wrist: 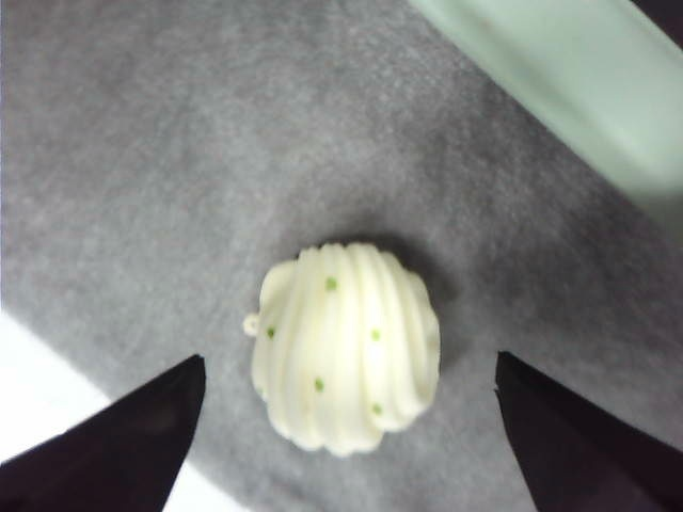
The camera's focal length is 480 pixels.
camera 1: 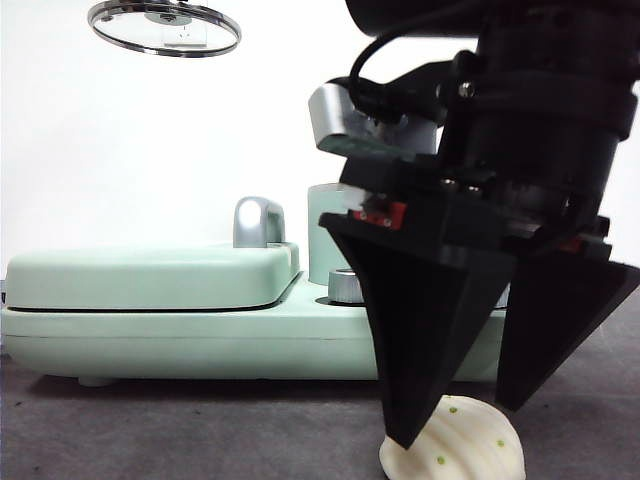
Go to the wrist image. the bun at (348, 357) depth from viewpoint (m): 0.120
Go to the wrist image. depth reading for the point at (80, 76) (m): 0.143
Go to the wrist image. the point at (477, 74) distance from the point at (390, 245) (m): 0.054
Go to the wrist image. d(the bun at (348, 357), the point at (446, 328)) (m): 0.040
